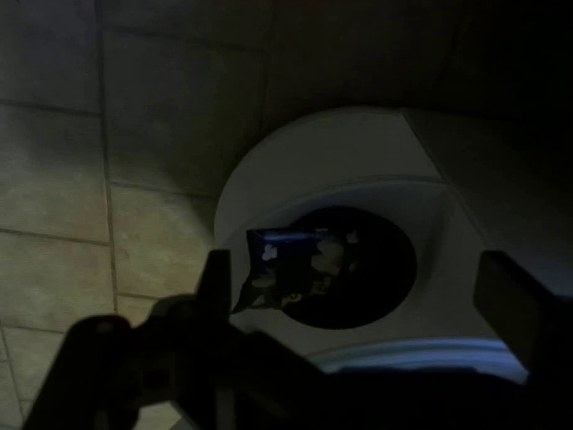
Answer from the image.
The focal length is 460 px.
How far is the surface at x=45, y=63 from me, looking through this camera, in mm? About 812 millimetres.
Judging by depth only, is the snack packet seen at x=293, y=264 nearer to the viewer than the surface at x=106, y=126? Yes.
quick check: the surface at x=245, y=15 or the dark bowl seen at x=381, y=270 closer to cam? The dark bowl seen at x=381, y=270.
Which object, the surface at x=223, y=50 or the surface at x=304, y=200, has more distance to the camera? The surface at x=223, y=50.
